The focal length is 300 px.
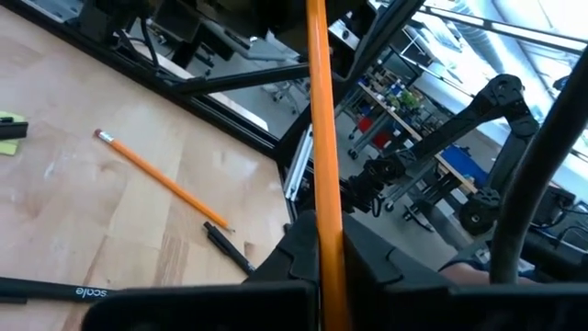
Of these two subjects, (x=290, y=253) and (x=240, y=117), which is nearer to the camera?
(x=290, y=253)

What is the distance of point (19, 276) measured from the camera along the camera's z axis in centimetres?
18.8

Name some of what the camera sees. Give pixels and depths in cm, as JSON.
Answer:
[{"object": "long orange wooden pencil", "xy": [316, 109], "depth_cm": 10.3}]

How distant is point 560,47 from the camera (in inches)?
98.72

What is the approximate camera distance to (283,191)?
525mm

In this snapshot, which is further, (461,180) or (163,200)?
(461,180)

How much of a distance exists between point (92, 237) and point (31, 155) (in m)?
0.095

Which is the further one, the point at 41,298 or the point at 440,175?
the point at 440,175

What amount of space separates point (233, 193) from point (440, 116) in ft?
15.484

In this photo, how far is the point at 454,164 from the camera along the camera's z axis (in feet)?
11.409

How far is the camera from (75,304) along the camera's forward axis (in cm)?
19.6

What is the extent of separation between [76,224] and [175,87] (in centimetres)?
31.6

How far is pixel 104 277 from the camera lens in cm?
22.1

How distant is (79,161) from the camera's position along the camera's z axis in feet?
0.928

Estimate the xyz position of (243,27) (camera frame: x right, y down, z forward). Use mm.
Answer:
(-34, -91, 190)

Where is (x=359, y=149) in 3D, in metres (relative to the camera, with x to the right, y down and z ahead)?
(0.881, -0.268, 4.147)

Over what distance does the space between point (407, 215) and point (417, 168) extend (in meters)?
3.721

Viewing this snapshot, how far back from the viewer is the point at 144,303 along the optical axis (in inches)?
1.36
